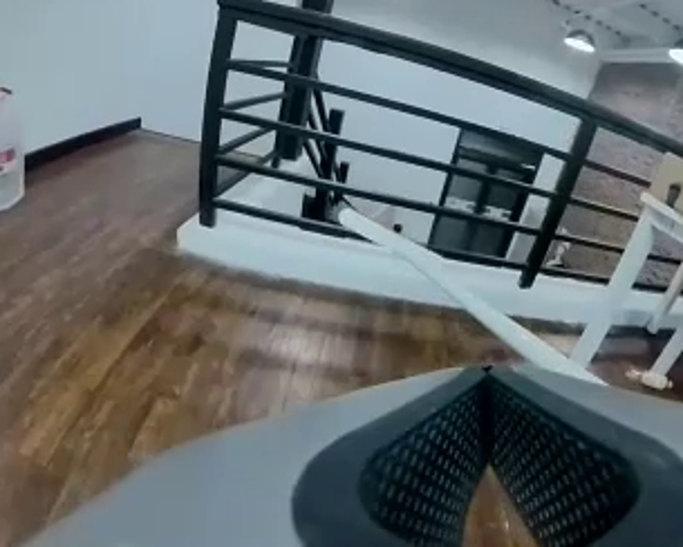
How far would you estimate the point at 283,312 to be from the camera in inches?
51.15

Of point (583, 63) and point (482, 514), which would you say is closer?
point (482, 514)

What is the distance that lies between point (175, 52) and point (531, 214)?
666.0 centimetres

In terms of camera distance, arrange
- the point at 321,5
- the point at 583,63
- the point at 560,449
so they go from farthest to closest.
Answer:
the point at 583,63
the point at 321,5
the point at 560,449

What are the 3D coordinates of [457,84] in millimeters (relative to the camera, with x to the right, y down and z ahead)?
(1741, -3115, 4772)

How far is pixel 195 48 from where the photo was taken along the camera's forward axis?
284.3 cm

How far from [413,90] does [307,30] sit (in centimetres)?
463.3

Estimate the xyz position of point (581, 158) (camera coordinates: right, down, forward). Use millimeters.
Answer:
(915, -440, 1036)

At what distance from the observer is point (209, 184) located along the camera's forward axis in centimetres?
139.1

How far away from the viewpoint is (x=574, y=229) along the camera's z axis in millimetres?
4872

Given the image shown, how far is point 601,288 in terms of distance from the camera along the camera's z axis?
1448 mm

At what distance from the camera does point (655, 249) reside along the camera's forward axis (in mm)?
3022

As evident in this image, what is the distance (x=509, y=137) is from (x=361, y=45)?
0.631 meters

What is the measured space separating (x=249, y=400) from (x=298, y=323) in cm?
34.1

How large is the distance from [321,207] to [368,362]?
320.2 cm

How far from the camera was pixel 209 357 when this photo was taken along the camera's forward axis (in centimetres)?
109.0

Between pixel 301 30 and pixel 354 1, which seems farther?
pixel 354 1

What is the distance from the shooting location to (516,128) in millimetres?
4900

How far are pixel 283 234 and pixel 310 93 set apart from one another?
119.6cm

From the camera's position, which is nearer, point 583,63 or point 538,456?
point 538,456

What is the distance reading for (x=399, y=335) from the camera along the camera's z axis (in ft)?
4.144

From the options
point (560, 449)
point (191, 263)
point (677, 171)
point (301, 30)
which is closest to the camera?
point (560, 449)

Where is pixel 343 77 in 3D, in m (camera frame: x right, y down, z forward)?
(-0.139, -3.075, 4.994)
